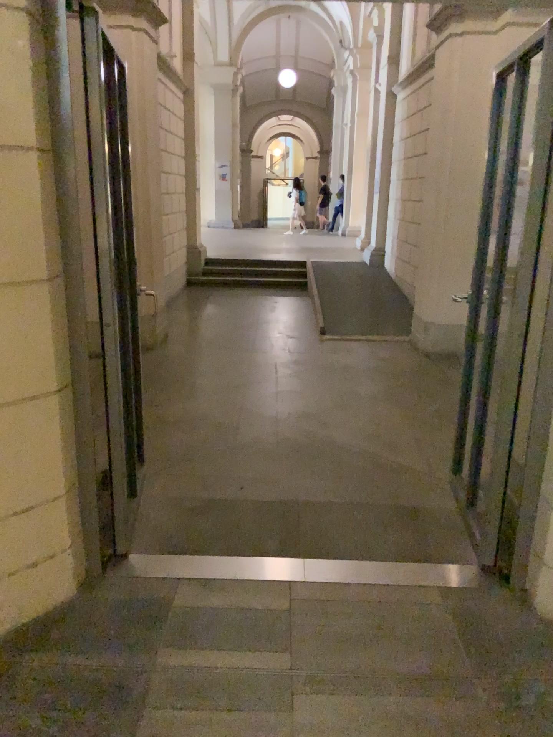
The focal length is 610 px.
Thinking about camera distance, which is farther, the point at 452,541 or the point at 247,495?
the point at 247,495

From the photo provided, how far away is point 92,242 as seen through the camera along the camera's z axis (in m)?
2.22

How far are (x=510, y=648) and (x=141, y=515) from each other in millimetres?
1684

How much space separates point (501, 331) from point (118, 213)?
1.53m

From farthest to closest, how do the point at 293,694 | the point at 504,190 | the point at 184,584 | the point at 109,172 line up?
the point at 504,190
the point at 184,584
the point at 109,172
the point at 293,694

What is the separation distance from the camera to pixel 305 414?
169 inches

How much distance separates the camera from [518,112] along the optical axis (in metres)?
2.51

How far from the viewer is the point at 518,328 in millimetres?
2332

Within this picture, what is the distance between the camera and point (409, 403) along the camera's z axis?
4.57m

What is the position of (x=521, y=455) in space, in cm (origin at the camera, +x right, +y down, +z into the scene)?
(97, 37, 242)

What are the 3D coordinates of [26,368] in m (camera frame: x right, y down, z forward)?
(-0.84, 0.03, 2.06)

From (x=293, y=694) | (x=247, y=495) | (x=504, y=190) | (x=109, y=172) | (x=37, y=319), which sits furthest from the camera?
(x=247, y=495)

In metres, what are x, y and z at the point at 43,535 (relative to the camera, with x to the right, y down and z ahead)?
(-0.84, 0.64, 2.22)

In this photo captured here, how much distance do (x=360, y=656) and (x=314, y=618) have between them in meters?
0.23

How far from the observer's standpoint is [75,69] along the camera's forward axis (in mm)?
2055

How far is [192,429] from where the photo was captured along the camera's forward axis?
4.01 metres

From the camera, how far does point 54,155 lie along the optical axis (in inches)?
81.9

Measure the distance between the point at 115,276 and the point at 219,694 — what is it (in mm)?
1487

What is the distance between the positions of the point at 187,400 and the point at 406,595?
2502 millimetres

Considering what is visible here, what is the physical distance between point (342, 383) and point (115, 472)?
8.95 feet

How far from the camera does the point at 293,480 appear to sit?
3.34 m

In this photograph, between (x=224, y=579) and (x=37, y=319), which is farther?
(x=224, y=579)

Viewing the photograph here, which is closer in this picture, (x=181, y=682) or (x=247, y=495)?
(x=181, y=682)
